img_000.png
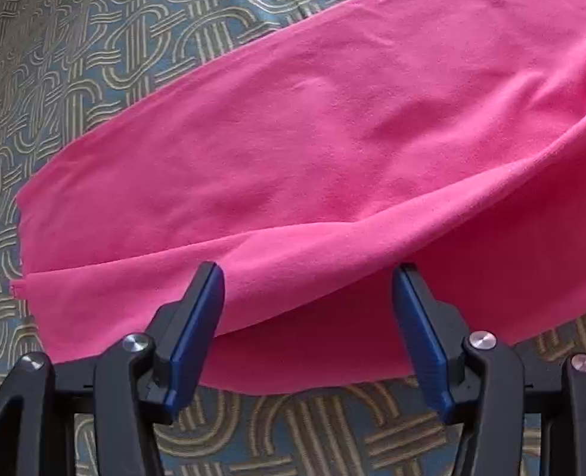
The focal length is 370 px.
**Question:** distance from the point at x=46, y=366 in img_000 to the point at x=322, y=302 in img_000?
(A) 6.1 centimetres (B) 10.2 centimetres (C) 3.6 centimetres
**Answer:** B

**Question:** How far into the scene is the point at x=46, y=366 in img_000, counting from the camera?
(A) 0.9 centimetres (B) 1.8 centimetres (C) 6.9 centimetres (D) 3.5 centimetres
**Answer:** C

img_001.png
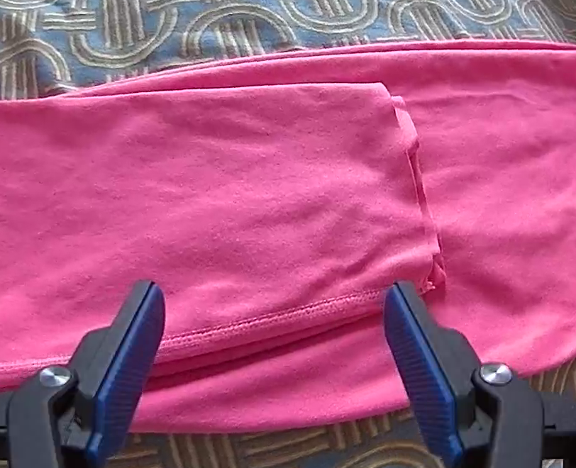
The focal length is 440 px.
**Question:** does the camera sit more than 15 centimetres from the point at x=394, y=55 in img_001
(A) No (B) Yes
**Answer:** B

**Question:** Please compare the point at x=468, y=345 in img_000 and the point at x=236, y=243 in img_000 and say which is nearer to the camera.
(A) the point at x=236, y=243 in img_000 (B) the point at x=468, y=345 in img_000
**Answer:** B

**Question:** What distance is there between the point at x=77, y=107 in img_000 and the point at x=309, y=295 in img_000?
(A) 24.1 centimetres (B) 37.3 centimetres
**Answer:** A

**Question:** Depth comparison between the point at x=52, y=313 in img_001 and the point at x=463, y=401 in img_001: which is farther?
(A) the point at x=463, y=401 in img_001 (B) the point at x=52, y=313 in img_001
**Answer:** B

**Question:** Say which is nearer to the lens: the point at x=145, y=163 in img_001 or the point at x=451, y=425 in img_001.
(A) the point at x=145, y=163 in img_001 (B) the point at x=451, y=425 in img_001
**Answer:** B

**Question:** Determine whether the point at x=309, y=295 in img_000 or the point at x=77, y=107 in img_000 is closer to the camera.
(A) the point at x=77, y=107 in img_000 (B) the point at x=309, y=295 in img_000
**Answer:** B

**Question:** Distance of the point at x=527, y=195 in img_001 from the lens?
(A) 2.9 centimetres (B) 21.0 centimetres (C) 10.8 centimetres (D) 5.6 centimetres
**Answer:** B

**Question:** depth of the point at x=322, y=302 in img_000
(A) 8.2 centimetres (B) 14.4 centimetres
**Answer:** B

